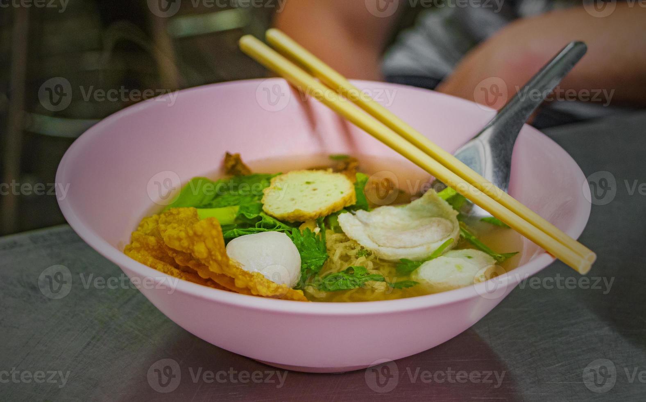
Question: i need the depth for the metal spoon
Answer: 29.2 centimetres

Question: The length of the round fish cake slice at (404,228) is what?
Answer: 4.3 centimetres

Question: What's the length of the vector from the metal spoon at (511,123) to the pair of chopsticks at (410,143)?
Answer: 4.4 centimetres

